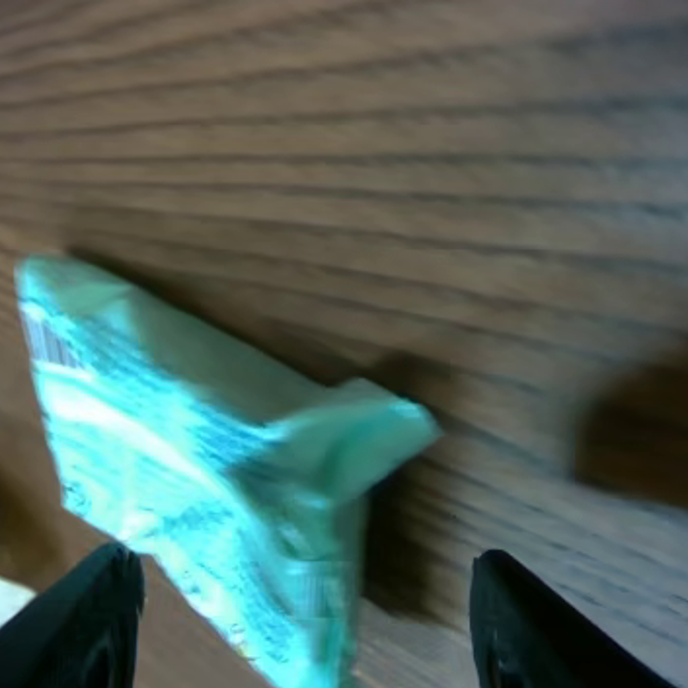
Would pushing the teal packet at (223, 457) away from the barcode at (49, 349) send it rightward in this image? Yes
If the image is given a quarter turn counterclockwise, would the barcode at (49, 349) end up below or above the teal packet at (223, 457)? Below
